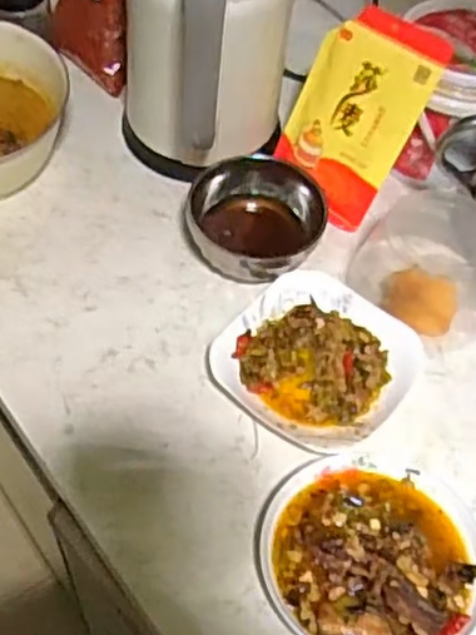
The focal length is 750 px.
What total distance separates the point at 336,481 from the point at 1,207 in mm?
423

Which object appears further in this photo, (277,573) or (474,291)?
(474,291)

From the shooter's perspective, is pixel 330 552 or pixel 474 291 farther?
pixel 474 291

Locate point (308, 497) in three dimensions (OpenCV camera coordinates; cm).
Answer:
(5.5, 14.1, 57.7)

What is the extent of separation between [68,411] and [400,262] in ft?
1.055

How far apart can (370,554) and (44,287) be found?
37.3 centimetres

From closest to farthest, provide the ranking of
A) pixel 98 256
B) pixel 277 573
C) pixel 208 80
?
1. pixel 277 573
2. pixel 208 80
3. pixel 98 256

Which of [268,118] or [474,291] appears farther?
[268,118]

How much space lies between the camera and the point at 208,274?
0.712m

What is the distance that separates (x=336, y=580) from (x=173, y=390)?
21.0 cm

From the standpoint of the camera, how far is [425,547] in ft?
1.827

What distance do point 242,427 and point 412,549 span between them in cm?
16.6

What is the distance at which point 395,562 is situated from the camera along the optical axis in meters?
0.540

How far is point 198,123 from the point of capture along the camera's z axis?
67.9 cm

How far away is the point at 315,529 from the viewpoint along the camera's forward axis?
1.837 ft

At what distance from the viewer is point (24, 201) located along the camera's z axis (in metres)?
0.754

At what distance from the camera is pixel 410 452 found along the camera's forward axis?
60.6cm

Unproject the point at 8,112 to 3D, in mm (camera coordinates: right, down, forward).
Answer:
(-232, -204, 774)

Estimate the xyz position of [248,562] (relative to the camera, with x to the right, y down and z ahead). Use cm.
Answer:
(0.9, 18.6, 55.1)

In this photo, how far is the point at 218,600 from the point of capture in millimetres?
533

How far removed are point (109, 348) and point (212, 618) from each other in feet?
0.826

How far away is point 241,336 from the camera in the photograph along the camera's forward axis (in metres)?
0.657

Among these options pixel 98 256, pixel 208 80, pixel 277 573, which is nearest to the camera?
pixel 277 573
